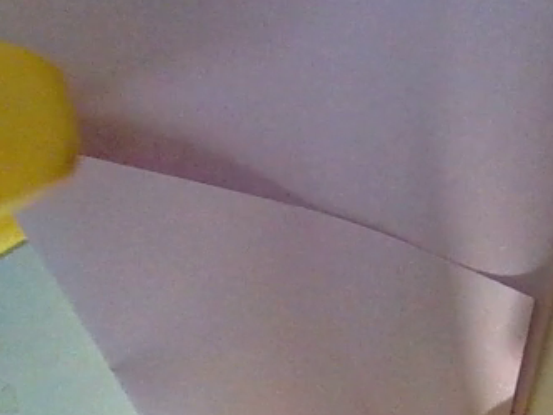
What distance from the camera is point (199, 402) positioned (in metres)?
0.119

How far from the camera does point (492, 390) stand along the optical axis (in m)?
0.083

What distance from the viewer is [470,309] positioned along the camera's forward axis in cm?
8.4

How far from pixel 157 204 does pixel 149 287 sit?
0.62 inches

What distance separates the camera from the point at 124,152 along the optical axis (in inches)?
4.67

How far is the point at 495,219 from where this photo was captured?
8.1cm

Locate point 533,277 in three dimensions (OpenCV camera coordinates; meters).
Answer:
(0.032, 0.009, 0.078)

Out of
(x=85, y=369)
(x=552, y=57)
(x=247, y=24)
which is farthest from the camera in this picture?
(x=85, y=369)

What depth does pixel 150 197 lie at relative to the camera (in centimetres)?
11.7

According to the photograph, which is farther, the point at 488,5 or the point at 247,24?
the point at 247,24

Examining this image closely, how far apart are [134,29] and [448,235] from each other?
6.5 centimetres

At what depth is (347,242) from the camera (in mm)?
96

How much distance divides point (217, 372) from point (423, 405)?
40mm

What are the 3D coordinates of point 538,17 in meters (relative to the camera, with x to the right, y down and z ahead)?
(0.031, -0.022, 0.075)

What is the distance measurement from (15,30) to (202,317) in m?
0.070

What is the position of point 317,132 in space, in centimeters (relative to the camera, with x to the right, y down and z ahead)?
(0.6, -1.1, 9.8)

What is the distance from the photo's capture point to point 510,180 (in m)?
0.079

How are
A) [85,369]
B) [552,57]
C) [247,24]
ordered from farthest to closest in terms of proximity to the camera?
[85,369] → [247,24] → [552,57]

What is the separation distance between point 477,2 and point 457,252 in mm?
32

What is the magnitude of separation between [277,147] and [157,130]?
2.4cm

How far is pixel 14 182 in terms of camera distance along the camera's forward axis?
83mm

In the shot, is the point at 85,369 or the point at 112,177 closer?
the point at 112,177
